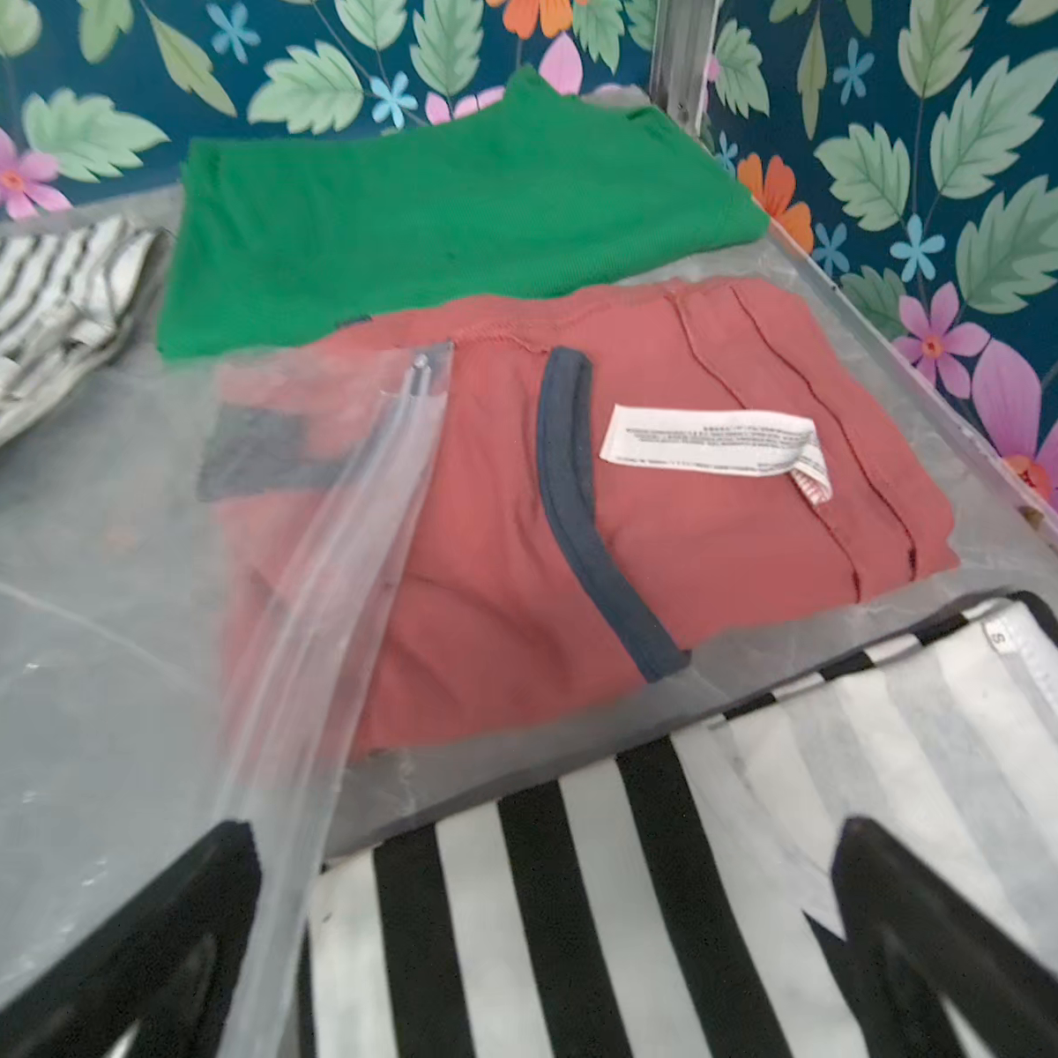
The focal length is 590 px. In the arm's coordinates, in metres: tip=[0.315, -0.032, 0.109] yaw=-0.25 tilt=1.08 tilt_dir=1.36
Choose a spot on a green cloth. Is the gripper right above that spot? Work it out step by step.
Green cloth: at (546, 196)
Going straight down, the gripper lands at: (547, 906)
Offset right in the image: about 0.005 m
Offset up in the image: about 0.310 m
Image right, in the arm's axes = (cos(yaw), sin(yaw)) = (cos(-0.25), sin(-0.25)) = (0.969, -0.247)
Image up, in the arm's axes = (-sin(yaw), cos(yaw)) = (0.247, 0.969)
Move = offset right * image right + offset up * image up = 0.005 * (0.969, -0.247) + 0.310 * (0.247, 0.969) = (0.081, 0.299) m
New position = tip + move = (0.315, -0.032) + (0.081, 0.299) = (0.396, 0.267) m
Length of the move = sqrt(0.081^2 + 0.299^2) = 0.310 m
Lined up (within 0.02 m)? 0.310 >= 0.02, so no
